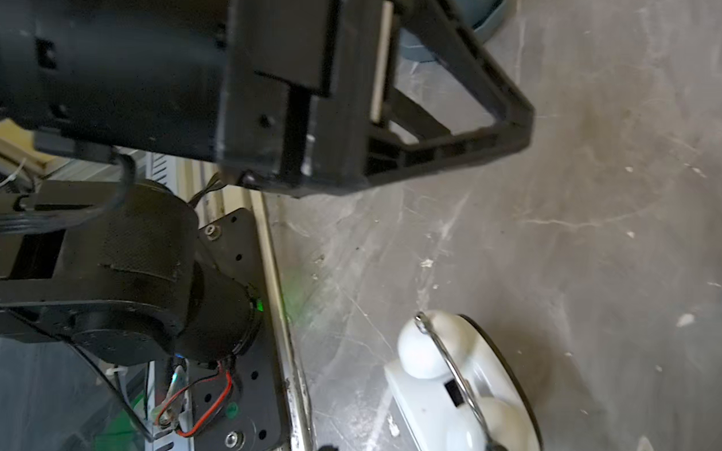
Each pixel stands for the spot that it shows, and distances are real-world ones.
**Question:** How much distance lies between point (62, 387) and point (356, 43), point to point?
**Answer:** 0.421 metres.

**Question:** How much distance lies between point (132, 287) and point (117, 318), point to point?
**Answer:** 0.020 metres.

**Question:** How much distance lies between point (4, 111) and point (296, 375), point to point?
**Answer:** 0.230 metres.

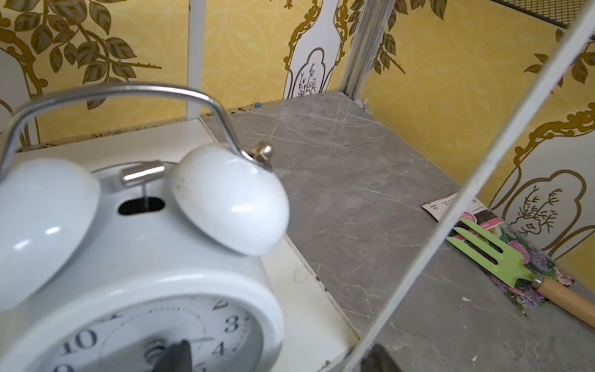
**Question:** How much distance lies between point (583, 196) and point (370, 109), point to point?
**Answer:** 0.398 metres.

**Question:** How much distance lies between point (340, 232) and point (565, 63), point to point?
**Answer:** 0.381 metres.

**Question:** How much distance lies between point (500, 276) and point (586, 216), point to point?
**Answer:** 0.193 metres.

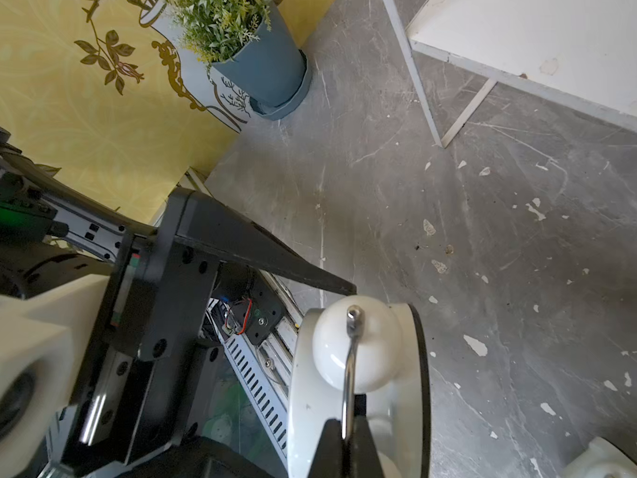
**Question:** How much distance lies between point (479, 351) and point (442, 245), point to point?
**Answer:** 0.117 metres.

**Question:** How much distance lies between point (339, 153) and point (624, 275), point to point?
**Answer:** 0.369 metres.

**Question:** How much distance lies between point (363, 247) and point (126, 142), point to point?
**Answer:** 0.498 metres.

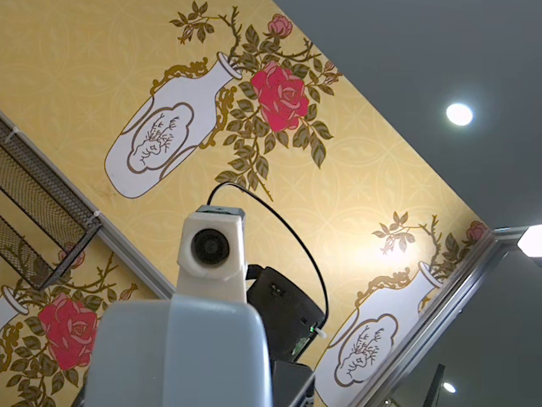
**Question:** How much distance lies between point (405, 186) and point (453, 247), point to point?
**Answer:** 0.151 metres.

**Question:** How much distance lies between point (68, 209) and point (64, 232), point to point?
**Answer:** 0.040 metres.

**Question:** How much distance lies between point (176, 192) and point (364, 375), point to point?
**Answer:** 0.496 metres.

